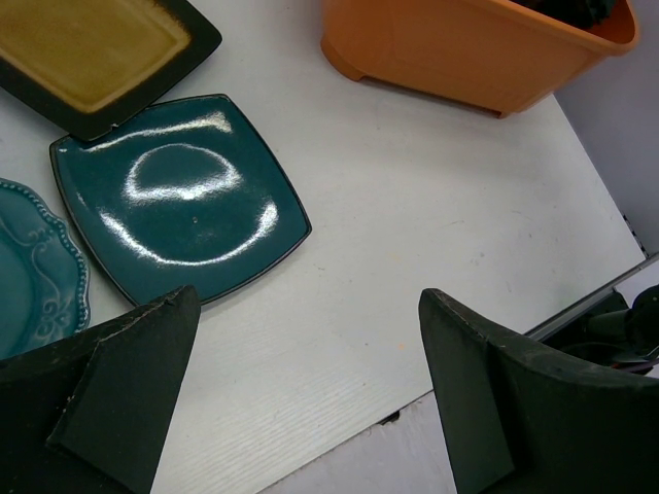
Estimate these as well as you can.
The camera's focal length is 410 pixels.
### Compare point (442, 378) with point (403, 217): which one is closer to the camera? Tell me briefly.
I'd say point (442, 378).

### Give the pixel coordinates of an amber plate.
(93, 46)

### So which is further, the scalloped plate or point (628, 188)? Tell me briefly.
I'd go with point (628, 188).

